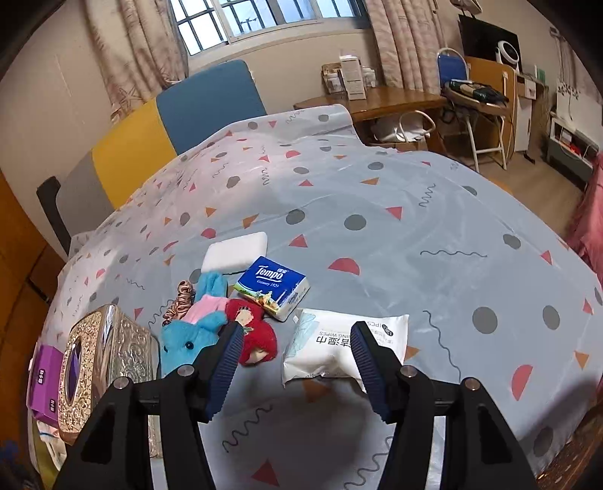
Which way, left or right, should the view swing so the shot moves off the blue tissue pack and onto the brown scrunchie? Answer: Left
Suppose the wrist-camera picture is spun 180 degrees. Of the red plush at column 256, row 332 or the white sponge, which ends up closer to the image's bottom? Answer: The white sponge
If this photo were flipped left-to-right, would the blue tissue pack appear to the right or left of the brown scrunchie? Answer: Left
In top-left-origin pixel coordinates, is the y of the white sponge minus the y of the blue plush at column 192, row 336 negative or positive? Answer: Negative
